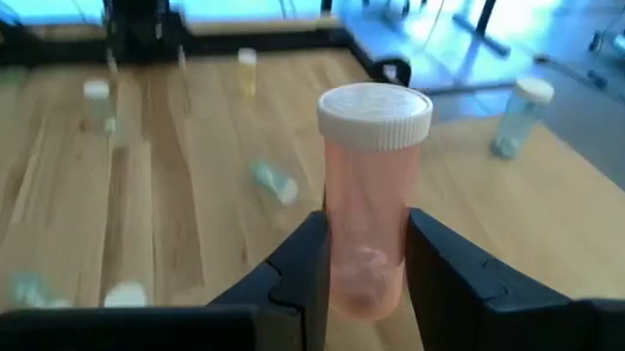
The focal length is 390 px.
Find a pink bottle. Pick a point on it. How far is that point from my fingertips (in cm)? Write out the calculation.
Where the fingertips would meet: pixel (370, 225), depth ≈ 10.9 cm
Pink bottle: pixel (369, 200), depth ≈ 9.0 cm
Ahead = object depth - fingertip depth = 9.0 - 10.9 = -1.9 cm
Right of the fingertips ≈ -0.2 cm
Down from the fingertips ≈ -0.9 cm
Straight-line distance = √(ahead² + right² + down²) = √((-1.9)² + (-0.2)² + (-0.9)²) = 2.1 cm
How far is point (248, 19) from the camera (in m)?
0.800
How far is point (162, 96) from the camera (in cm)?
57.5
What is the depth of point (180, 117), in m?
0.543
